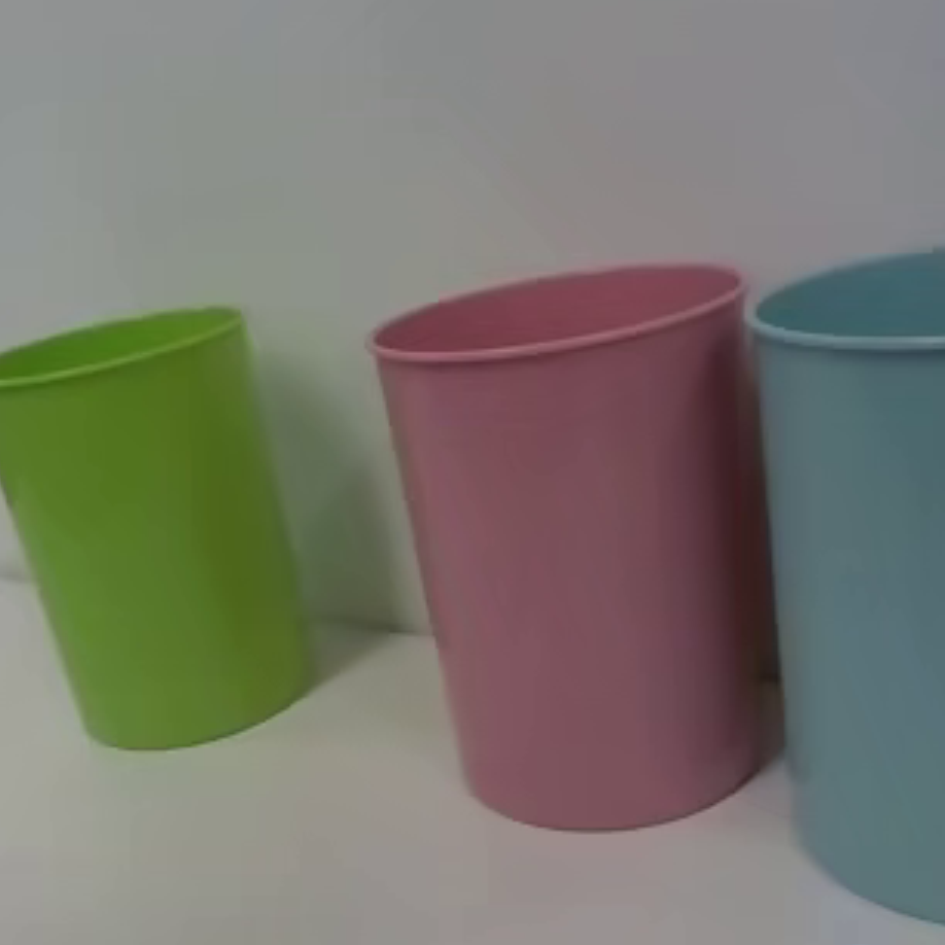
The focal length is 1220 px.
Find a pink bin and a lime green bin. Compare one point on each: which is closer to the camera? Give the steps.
Pink bin: pixel (575, 501), depth ≈ 48.1 cm
Lime green bin: pixel (143, 501), depth ≈ 64.0 cm
Comparison: 48.1 < 64.0
Answer: pink bin
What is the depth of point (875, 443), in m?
0.389
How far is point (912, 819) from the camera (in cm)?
44.0
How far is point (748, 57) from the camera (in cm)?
52.0
